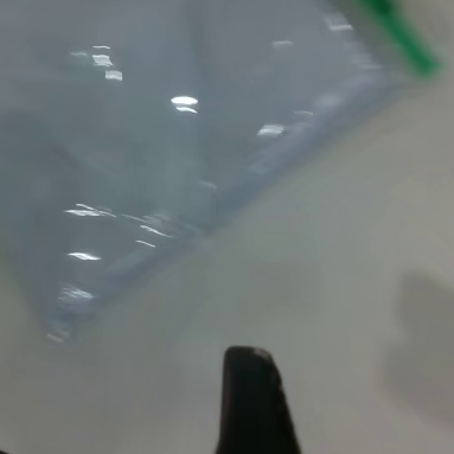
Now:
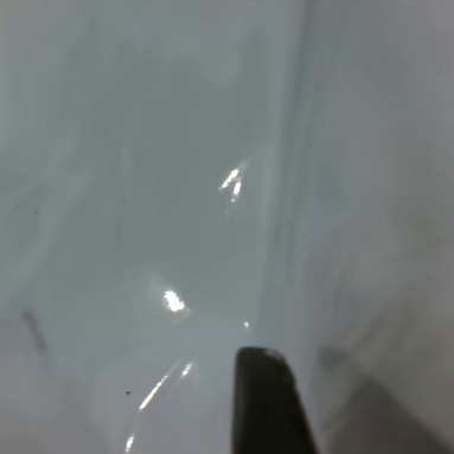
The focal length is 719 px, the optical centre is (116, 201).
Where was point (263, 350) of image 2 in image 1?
on the gripper
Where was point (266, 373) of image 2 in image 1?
on the gripper
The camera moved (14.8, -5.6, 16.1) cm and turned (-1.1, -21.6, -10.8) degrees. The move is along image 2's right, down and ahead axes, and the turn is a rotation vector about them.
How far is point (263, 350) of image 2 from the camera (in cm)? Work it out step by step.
Match in image 1: it moves with the camera, so can't triangulate
Depth: about 16.2 cm
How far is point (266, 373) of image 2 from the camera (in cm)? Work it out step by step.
Match in image 1: it moves with the camera, so can't triangulate
Depth: about 11.2 cm
